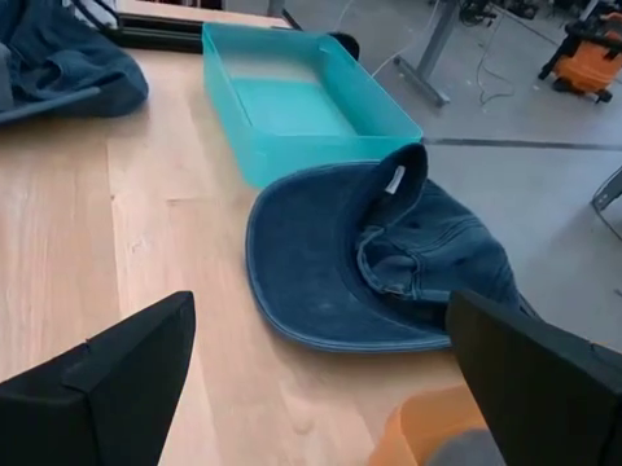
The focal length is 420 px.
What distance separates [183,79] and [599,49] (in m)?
4.13

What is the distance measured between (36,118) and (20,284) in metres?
0.21

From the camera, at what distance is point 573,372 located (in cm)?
6.8

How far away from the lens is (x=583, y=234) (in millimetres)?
2188

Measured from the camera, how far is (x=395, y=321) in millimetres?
317

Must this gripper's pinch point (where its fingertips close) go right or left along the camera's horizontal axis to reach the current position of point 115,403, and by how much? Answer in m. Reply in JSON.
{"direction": "left", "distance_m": 0.033}

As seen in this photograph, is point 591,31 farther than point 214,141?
Yes

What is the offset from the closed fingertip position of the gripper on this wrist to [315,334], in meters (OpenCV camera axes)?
(0.001, 0.049, 0.175)

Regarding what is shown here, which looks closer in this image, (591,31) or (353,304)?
(353,304)

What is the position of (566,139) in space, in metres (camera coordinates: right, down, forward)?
(1.748, -0.646, 3.014)

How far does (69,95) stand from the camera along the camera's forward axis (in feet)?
1.24

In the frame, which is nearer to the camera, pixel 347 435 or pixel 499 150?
pixel 347 435

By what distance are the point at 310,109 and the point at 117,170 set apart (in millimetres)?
272

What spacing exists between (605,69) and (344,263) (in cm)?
423.1

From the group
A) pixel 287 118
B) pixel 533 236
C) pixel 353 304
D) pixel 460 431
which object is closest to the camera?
pixel 460 431

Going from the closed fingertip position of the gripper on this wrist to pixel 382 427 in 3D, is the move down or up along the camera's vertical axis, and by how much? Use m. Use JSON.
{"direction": "down", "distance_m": 0.107}

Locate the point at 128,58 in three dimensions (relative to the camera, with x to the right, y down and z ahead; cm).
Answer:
(-20.5, -19.6, 45.5)

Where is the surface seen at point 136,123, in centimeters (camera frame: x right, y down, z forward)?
(-18.6, -11.7, 43.3)

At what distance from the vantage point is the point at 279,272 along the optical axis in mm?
331

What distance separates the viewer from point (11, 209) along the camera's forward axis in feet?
1.02

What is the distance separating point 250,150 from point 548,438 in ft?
1.14

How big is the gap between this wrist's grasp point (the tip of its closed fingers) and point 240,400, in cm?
17.9

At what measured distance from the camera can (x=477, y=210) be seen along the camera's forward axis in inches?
82.51

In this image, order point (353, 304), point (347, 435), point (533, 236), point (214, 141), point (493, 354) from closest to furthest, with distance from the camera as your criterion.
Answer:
point (493, 354) → point (347, 435) → point (353, 304) → point (214, 141) → point (533, 236)

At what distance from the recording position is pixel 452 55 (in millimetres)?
3693

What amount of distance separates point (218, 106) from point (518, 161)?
99.14 inches

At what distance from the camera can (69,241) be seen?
0.31m
